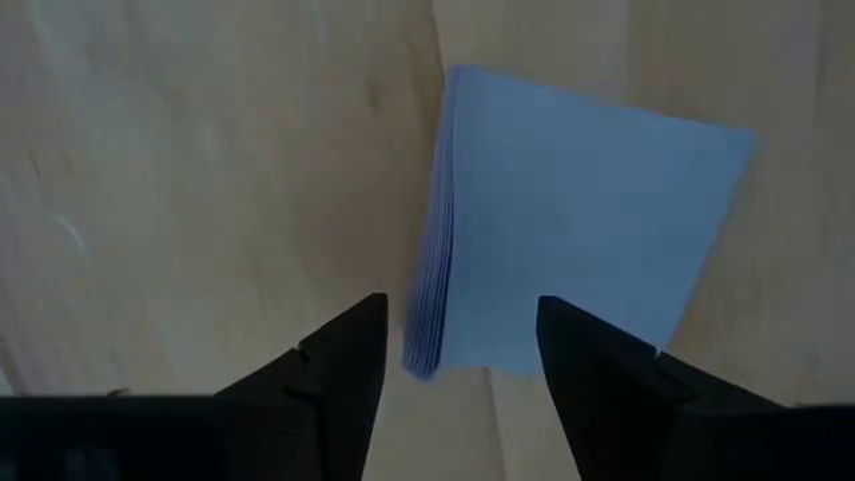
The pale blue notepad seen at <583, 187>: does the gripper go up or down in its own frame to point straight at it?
up
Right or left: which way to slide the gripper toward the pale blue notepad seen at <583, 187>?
right
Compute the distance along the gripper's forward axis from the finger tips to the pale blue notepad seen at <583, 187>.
about 14 mm
